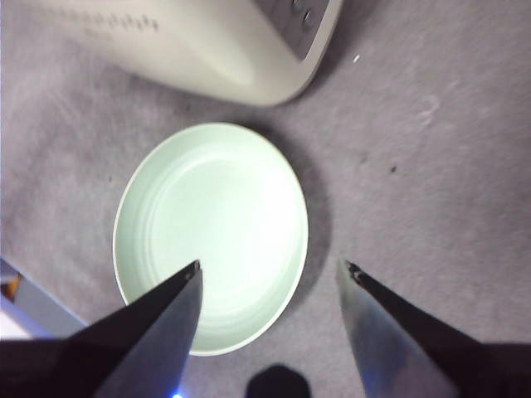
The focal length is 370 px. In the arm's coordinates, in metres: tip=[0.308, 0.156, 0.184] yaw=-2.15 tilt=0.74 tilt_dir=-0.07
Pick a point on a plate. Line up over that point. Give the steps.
Plate: at (211, 232)
Going straight down, the gripper lands at: (362, 286)
Error right in the picture ~ -0.136 m
Error up in the picture ~ 0.047 m
Picture right, in the arm's axes = (cos(yaw), sin(yaw)) = (cos(-2.15), sin(-2.15)) = (-0.547, -0.837)
Picture up, in the arm's axes = (-sin(yaw), cos(yaw)) = (0.837, -0.547)
Move = error right * picture right + error up * picture up = -0.136 * (-0.547, -0.837) + 0.047 * (0.837, -0.547) = (0.114, 0.088) m
New position = tip + move = (0.308, 0.156) + (0.114, 0.088) = (0.422, 0.244) m
Distance to move = sqrt(0.114**2 + 0.088**2) = 0.144 m
Already lined up (within 0.02 m)? 0.144 >= 0.02, so no
